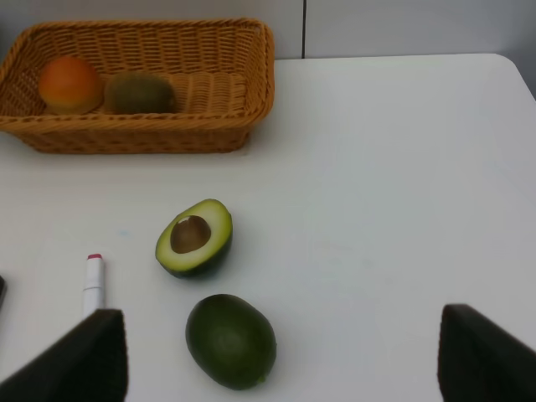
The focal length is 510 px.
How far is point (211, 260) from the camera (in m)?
0.428
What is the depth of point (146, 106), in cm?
56.1
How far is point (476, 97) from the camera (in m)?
0.628
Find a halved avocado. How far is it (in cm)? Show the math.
Pixel: (194, 237)
Edge pixels: (167, 271), (227, 211)
Apparent size = √((227 − 167)² + (271 − 211)²) = 85 px
True size ≈ 7.5 cm
Distance from the camera = focal length × true size / apparent size = 510 × 7.5 / 85 = 45.0 cm
